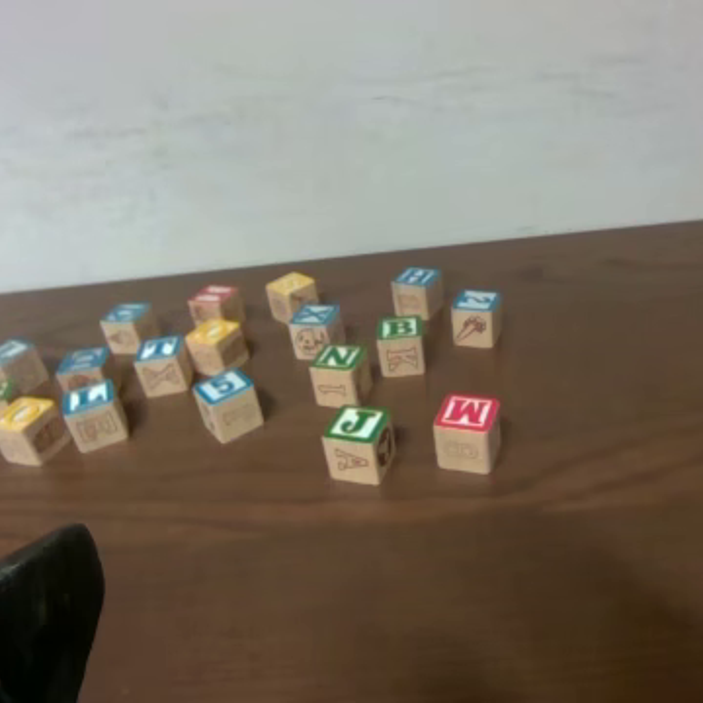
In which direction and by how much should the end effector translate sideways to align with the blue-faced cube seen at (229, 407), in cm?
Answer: Roughly 11.1 centimeters left.
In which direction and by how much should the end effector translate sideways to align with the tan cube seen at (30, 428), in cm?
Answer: Roughly 23.1 centimeters left.
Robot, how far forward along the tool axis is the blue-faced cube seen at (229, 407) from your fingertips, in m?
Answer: 0.258 meters along the approach axis.
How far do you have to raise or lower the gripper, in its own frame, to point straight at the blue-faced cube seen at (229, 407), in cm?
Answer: It's 11.8 centimeters down.
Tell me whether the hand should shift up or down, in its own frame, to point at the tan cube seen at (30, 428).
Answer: Shift down.
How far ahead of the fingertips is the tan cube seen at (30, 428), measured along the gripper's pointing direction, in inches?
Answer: Around 9.9 inches forward.
